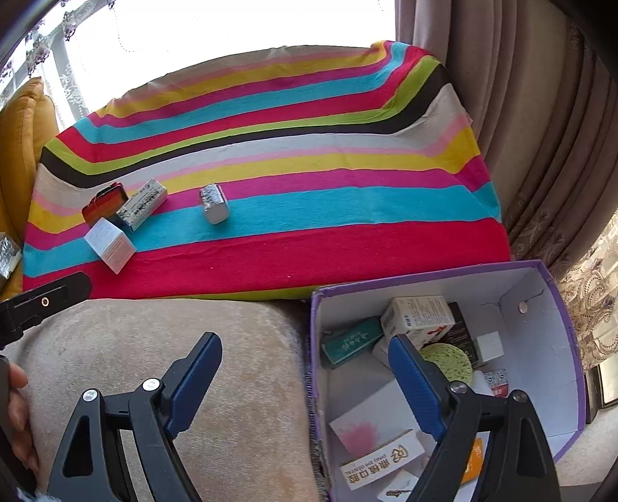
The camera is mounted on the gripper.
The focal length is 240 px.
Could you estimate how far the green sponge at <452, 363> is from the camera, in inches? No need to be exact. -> 8
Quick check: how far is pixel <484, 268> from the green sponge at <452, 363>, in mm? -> 107
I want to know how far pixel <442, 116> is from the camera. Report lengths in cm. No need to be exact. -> 31
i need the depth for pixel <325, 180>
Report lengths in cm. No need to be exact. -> 31
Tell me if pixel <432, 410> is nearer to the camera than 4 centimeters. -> nope
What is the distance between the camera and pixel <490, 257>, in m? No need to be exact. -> 0.22
